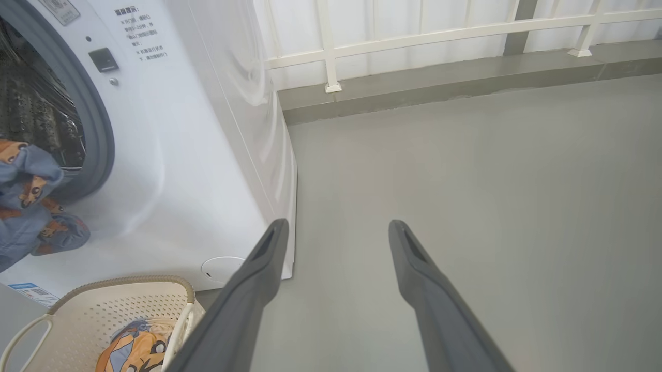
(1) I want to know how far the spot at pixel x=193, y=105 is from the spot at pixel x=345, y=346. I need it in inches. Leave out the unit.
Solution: 16.2
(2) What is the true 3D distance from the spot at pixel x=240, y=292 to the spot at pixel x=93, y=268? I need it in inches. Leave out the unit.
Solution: 21.7
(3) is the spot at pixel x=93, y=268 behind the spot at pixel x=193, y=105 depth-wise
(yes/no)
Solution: Yes
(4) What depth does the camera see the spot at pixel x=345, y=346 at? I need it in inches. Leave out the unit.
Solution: 16.2
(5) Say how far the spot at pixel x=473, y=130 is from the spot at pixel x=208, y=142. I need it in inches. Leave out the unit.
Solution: 31.6
